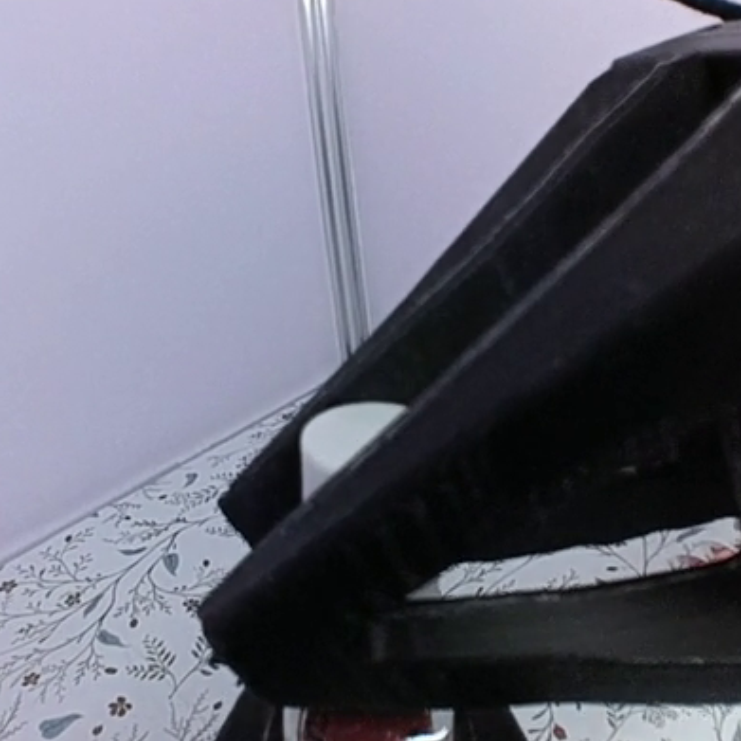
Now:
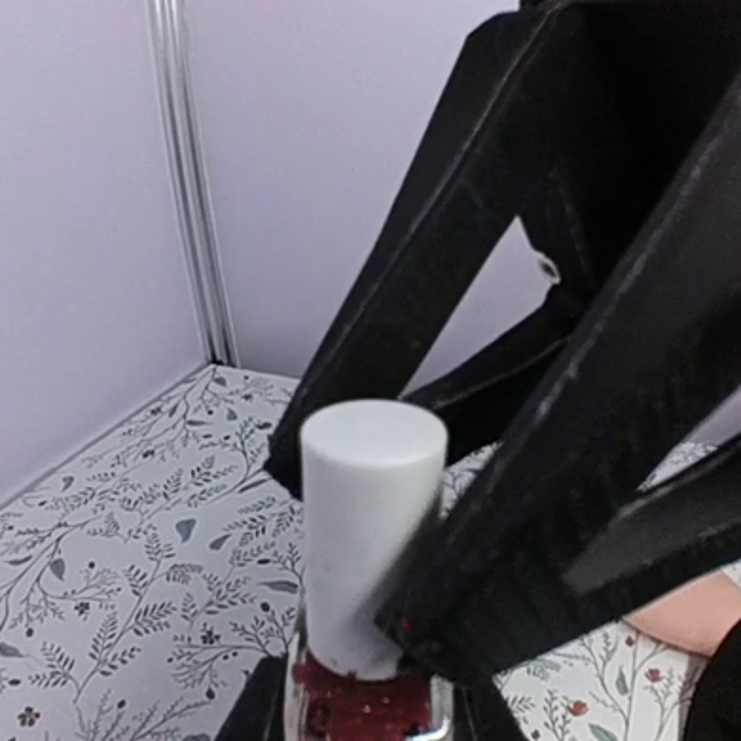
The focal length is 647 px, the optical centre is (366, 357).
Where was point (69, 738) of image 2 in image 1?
[158, 733]
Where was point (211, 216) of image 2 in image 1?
[356, 226]
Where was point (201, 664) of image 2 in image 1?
hidden
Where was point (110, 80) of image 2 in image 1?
[260, 83]
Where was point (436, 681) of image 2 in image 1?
moved
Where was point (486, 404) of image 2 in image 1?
moved
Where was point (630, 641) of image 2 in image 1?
out of view
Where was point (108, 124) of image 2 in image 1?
[257, 126]
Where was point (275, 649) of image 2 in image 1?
hidden
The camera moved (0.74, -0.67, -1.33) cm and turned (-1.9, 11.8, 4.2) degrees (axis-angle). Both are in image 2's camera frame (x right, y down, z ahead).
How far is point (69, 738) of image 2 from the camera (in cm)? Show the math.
Same point in image 1: (158, 733)
Lens distortion: too large to triangulate
Depth by eye ≈ 33.4 cm
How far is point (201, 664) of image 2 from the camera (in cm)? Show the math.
Same point in image 1: hidden, so can't triangulate
Depth by eye ≈ 39.5 cm
